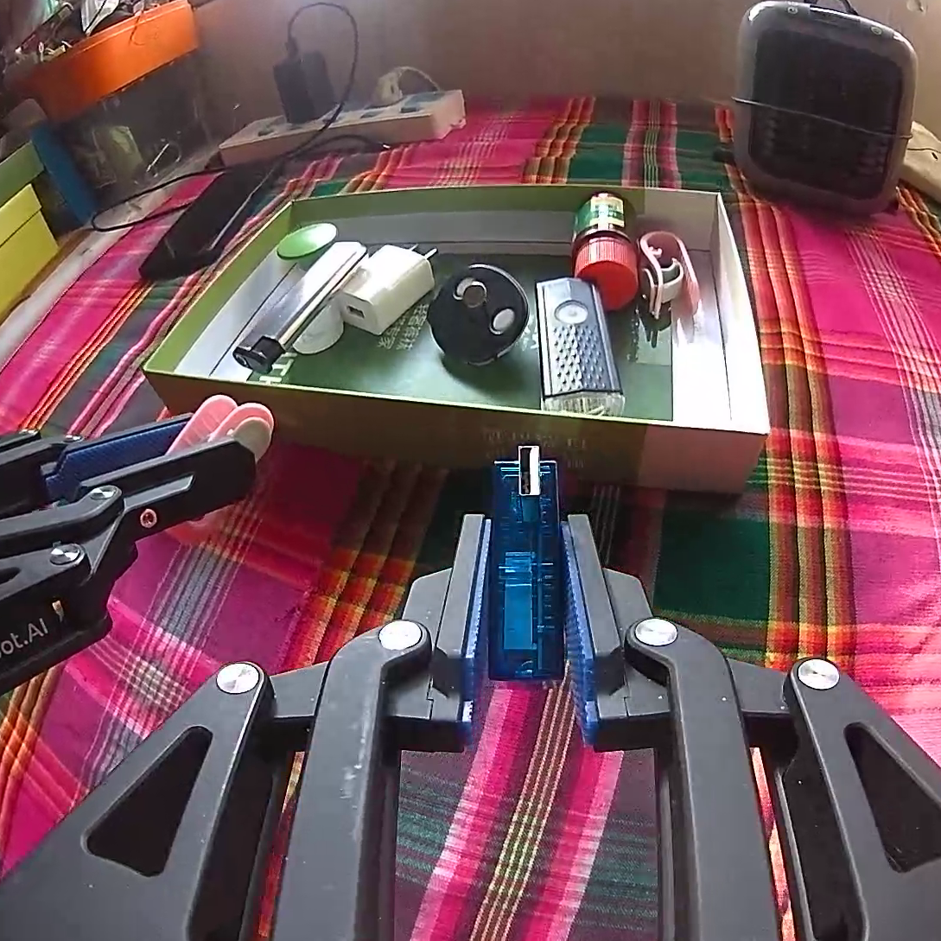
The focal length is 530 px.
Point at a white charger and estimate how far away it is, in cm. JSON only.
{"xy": [391, 279], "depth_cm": 23.3}
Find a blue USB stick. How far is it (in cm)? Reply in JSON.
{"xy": [524, 525], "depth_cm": 11.5}
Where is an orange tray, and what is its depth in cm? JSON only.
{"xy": [141, 34], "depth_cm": 37.1}
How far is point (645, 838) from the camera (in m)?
0.102
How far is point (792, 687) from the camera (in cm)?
6.2
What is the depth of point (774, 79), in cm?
25.4
